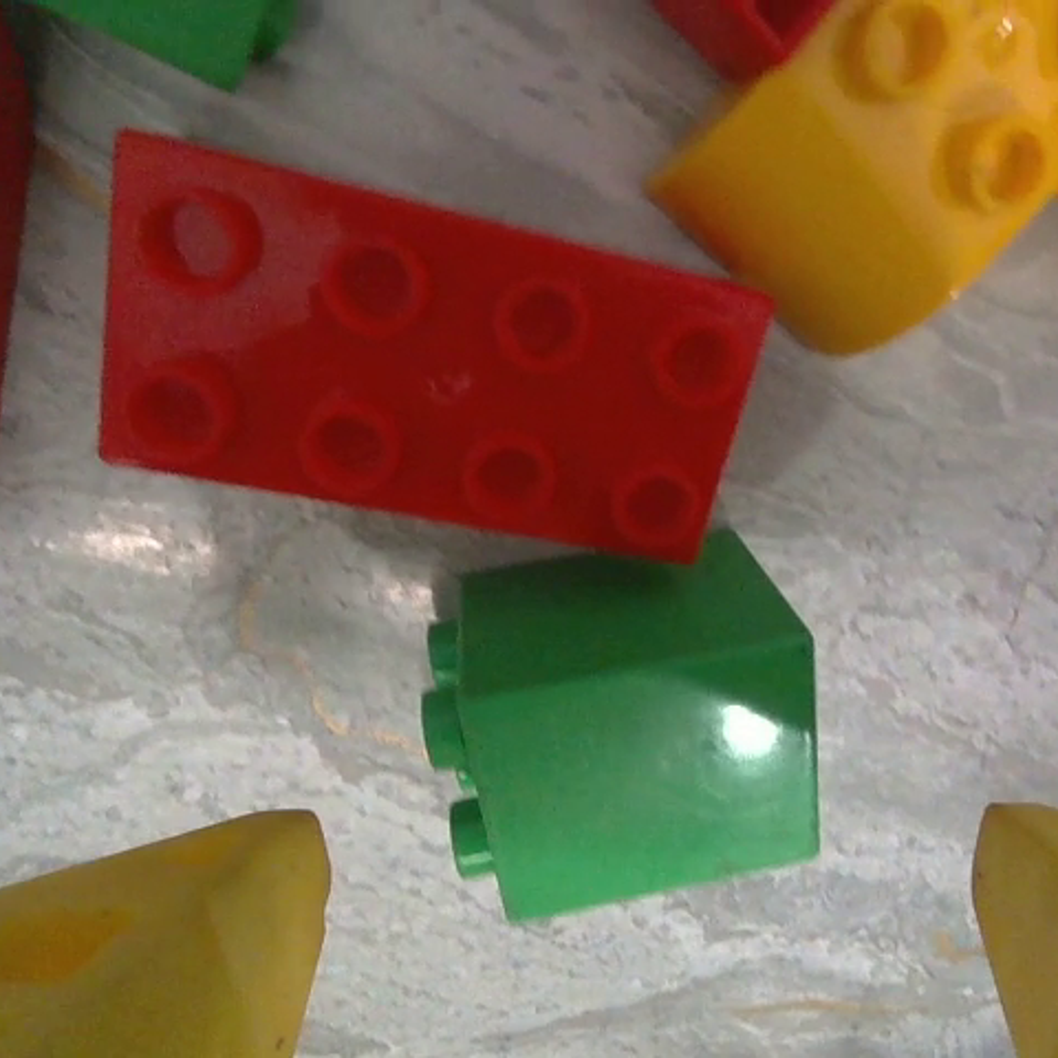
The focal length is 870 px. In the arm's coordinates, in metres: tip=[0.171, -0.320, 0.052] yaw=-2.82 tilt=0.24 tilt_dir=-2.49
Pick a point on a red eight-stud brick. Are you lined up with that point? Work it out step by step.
Red eight-stud brick: pixel (428, 342)
Where the gripper would land: (636, 825)
Offset right in the picture ~ -0.018 m
Offset up in the picture ~ 0.053 m
Picture right, in the arm's axes = (cos(yaw), sin(yaw)) = (cos(-2.82), sin(-2.82)) = (-0.949, -0.316)
Picture up, in the arm's axes = (-sin(yaw), cos(yaw)) = (0.316, -0.949)
Move = offset right * picture right + offset up * picture up = -0.018 * (-0.949, -0.316) + 0.053 * (0.316, -0.949) = (0.034, -0.045) m
New position = tip + move = (0.171, -0.320) + (0.034, -0.045) = (0.205, -0.365) m
Distance to move = sqrt(0.034**2 + (-0.045)**2) = 0.056 m
Lined up (within 0.02 m)? 0.056 >= 0.02, so no
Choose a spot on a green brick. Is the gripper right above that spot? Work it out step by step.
Green brick: pixel (633, 728)
Where the gripper would land: (636, 825)
Offset right in the picture ~ -0.001 m
Offset up in the picture ~ 0.013 m
Picture right, in the arm's axes = (cos(yaw), sin(yaw)) = (cos(-2.82), sin(-2.82)) = (-0.949, -0.316)
Picture up, in the arm's axes = (-sin(yaw), cos(yaw)) = (0.316, -0.949)
Move = offset right * picture right + offset up * picture up = -0.001 * (-0.949, -0.316) + 0.013 * (0.316, -0.949) = (0.005, -0.012) m
New position = tip + move = (0.171, -0.320) + (0.005, -0.012) = (0.176, -0.332) m
Distance to move = sqrt(0.005**2 + (-0.012)**2) = 0.013 m
Lined up (within 0.02 m)? 0.013 < 0.02, so yes
